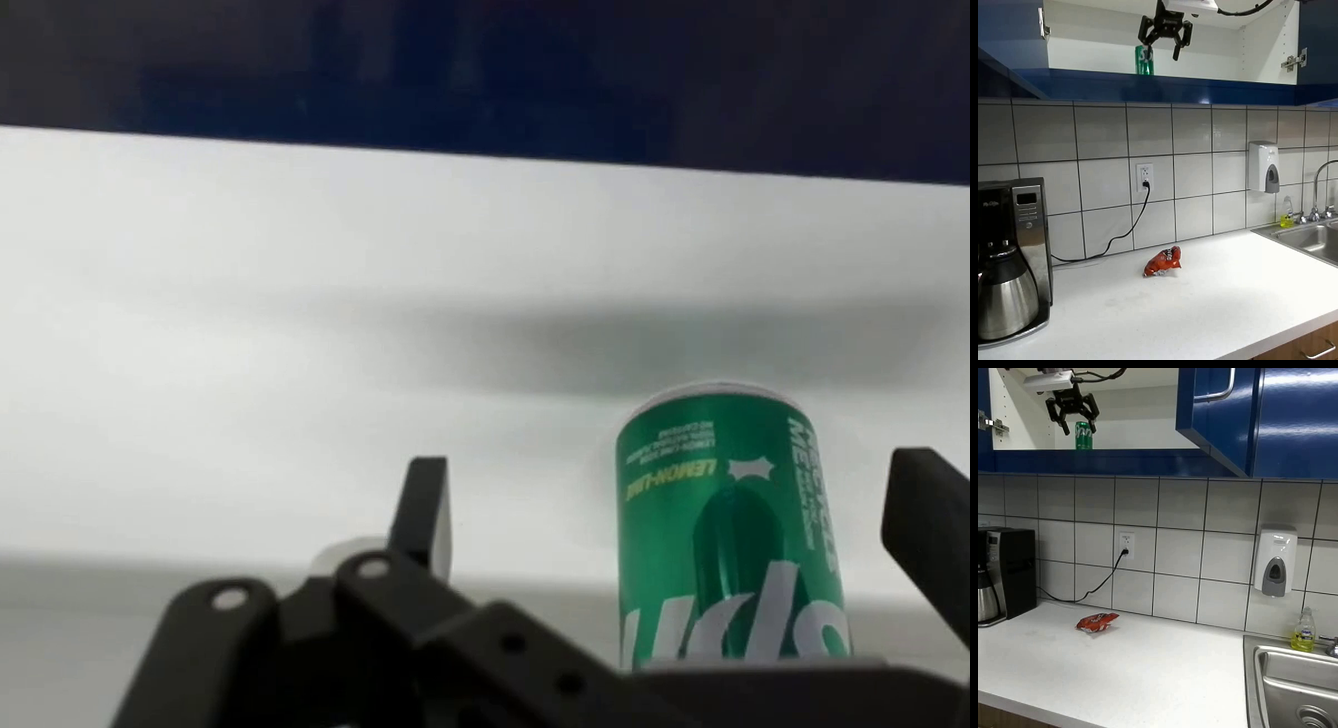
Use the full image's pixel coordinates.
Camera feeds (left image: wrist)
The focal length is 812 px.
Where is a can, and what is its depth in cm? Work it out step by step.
Pixel: (673, 533)
Edges: (618, 530), (830, 517)
Size in the image = √((830 − 618)² + (530 − 517)²) = 212 px
True size ≈ 5.7 cm
Depth = focal length × true size ÷ size in the image = 812 × 5.7 ÷ 212 = 21.8 cm
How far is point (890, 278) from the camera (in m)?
0.189
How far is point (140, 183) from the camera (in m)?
0.173
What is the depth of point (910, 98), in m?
0.158
